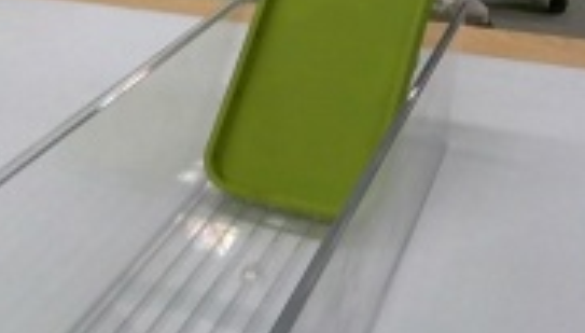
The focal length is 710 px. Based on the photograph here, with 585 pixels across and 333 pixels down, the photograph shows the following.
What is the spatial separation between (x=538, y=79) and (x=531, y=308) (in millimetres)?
186

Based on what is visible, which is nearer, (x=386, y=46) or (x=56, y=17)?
(x=386, y=46)

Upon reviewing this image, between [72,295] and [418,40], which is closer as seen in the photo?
[72,295]

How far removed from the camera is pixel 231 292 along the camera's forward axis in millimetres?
256

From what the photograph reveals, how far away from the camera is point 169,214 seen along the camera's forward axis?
293mm

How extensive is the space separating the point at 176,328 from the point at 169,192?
0.069m

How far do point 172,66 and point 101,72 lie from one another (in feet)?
0.532

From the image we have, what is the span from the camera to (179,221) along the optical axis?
0.290m

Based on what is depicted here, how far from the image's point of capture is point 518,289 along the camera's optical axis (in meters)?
0.259

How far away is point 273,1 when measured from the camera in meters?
0.324

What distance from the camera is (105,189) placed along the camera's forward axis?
24.4 cm

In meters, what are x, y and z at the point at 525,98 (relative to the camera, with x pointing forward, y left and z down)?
(0.382, -0.121, -0.036)

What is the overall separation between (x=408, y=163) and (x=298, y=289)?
9.7 cm

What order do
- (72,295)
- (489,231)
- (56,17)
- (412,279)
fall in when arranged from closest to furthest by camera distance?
(72,295) < (412,279) < (489,231) < (56,17)

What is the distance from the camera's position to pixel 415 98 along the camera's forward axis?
228 millimetres

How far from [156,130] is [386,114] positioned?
94 mm

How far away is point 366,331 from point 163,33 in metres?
0.296

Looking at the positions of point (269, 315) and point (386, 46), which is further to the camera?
point (386, 46)

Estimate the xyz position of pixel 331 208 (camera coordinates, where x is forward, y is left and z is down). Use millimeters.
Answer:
(285, -15, 16)

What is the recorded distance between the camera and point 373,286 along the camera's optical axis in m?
0.228

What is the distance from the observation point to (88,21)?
49.0 centimetres

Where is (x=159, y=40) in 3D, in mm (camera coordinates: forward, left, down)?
(456, 88, -84)

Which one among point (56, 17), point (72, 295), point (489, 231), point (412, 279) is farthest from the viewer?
point (56, 17)
